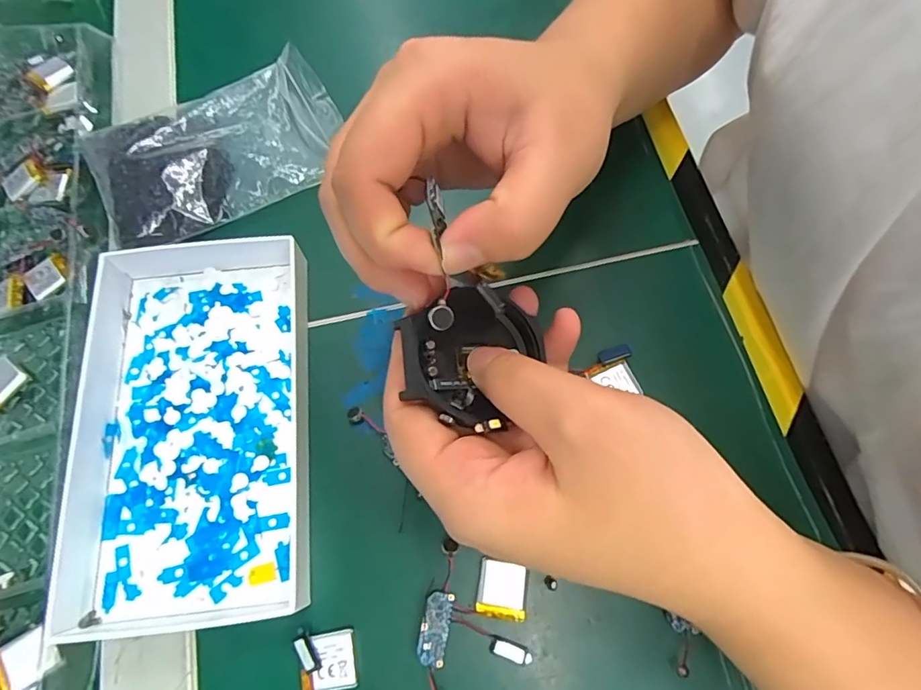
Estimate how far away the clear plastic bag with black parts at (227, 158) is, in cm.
29.5
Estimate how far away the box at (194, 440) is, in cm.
24.1
